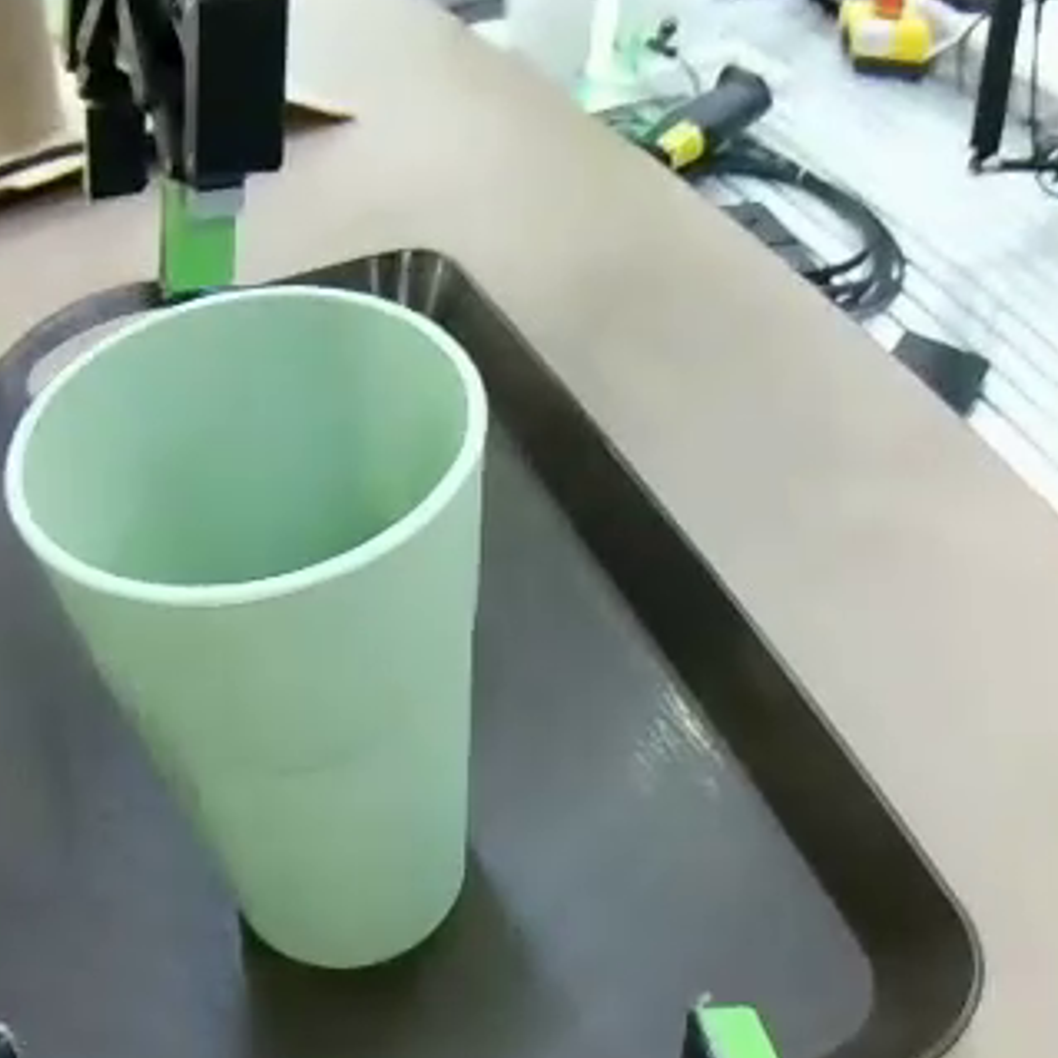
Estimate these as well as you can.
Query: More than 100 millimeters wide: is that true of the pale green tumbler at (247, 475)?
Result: No
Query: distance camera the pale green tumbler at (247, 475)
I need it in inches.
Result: Depth: 10.4 inches.
